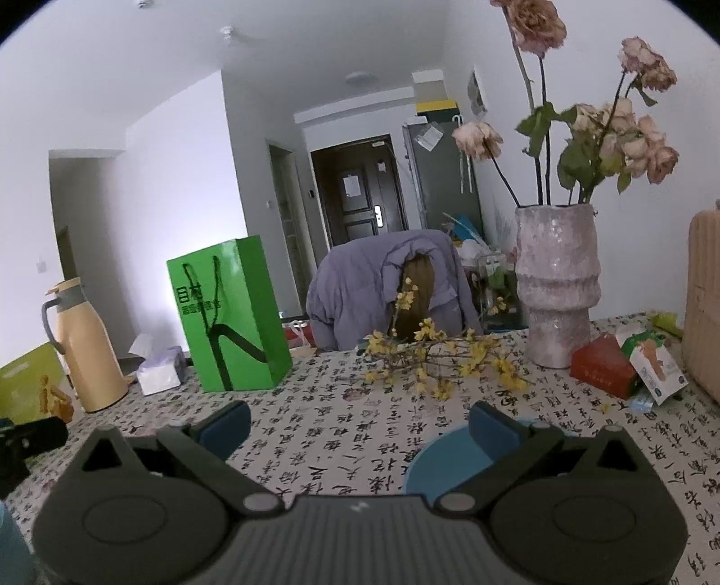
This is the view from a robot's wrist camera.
Prompt: Camera-to-point at <125, 96> range? Reply in plain English.
Response: About 2.03 m from the camera.

Prompt: Estimate the distance from the camera to the point at <123, 336>. Reply in plain English.
Response: Close to 3.52 m.

Prompt: Which of the point at <442, 60> or the point at <510, 376> is the shorter distance from the camera? Reply in plain English.
Response: The point at <510, 376> is nearer the lens.

Prompt: So how far away from us is the point at <555, 74> in this picture? Reply in plain English.
Response: 0.77 m or so.

Prompt: What depth would a depth sensor at the camera report for the point at <415, 215>? Reply in plain English.
Response: The point at <415, 215> sits about 4.74 m away.

Prompt: What's the length of the vector from the point at <125, 96> to the point at <123, 336>? Reply in plain English.
Response: About 2.89 m, straight-line.

Prompt: Tell me the distance between the camera and the point at <306, 56>. Reply in plain English.
Response: It's 2.51 m away.

Prompt: Estimate the true distance between the point at <415, 215> and the point at <510, 376>. Reply in plain English.
Response: That's roughly 4.67 m.

